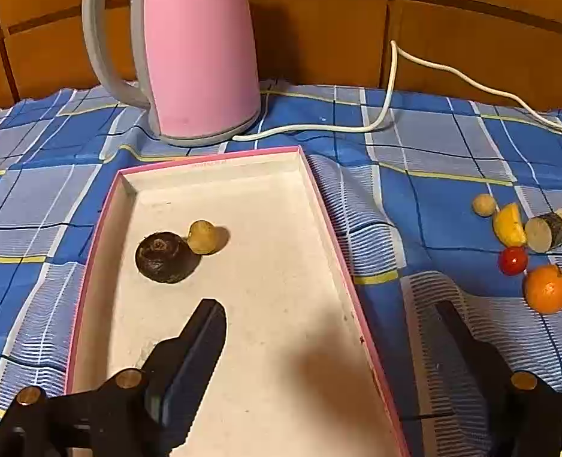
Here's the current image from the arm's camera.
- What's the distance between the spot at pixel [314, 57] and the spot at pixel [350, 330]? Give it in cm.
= 42.9
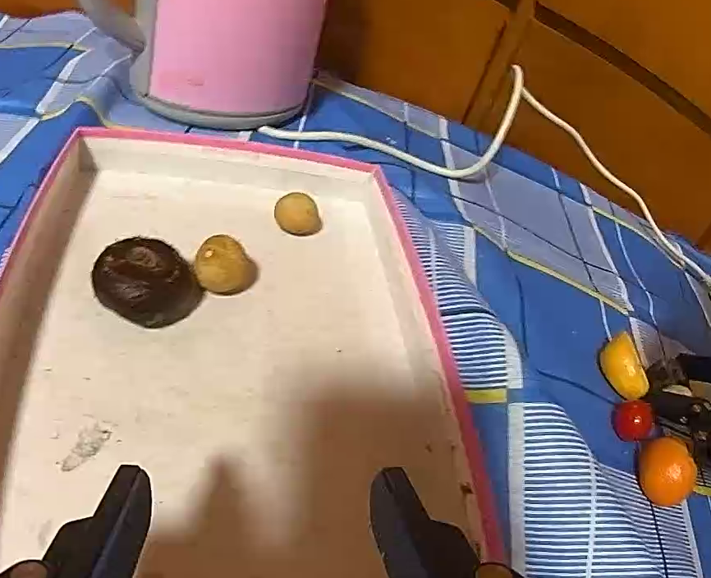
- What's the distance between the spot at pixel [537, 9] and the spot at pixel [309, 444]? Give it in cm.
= 48.5
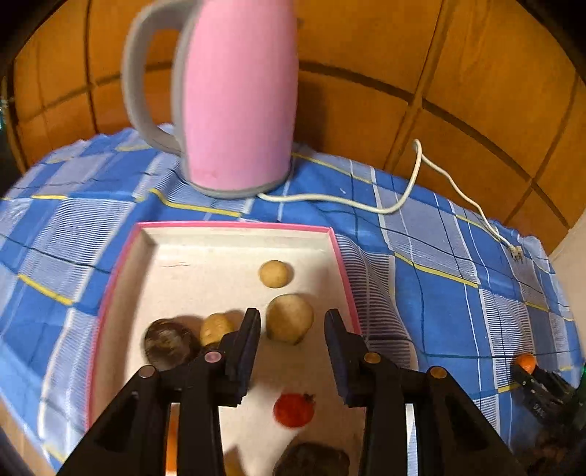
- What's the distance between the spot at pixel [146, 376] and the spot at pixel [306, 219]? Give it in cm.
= 21.1
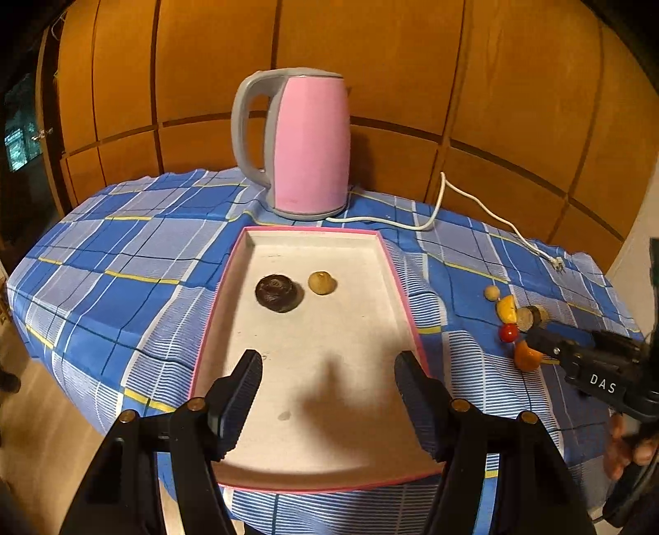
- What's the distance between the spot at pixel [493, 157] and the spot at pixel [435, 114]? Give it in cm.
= 16.0
